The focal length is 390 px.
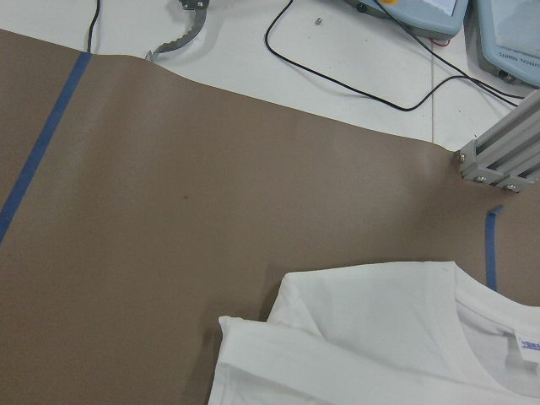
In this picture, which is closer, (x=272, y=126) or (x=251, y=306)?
(x=251, y=306)

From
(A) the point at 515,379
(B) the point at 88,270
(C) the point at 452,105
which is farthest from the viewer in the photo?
(C) the point at 452,105

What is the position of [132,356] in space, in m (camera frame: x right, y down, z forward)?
(-0.094, 0.104, 0.268)

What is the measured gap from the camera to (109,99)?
34.1cm

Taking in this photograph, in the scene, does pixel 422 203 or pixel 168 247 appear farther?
pixel 422 203

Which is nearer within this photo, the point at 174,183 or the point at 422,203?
the point at 174,183

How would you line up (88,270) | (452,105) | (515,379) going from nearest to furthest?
(88,270) < (515,379) < (452,105)

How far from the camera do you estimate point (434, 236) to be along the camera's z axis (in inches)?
13.93

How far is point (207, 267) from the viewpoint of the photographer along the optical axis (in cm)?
30.2

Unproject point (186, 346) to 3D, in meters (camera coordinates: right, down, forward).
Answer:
(-0.059, 0.100, 0.277)

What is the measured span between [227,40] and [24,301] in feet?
1.329

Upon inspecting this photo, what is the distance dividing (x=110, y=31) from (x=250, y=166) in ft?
1.002

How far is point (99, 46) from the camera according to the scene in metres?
0.487

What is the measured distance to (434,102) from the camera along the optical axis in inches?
22.17

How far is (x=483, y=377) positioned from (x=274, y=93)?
1.261 ft

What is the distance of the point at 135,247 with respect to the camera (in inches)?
11.68

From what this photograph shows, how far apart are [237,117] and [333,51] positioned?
0.272 meters

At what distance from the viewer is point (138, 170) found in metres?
0.322

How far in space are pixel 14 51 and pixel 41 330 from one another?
0.243 m

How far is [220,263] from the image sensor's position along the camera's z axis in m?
0.305

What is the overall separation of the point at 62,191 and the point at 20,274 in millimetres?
68

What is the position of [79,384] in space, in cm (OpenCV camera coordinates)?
(-12.4, 11.7, 25.5)

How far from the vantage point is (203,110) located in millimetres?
356
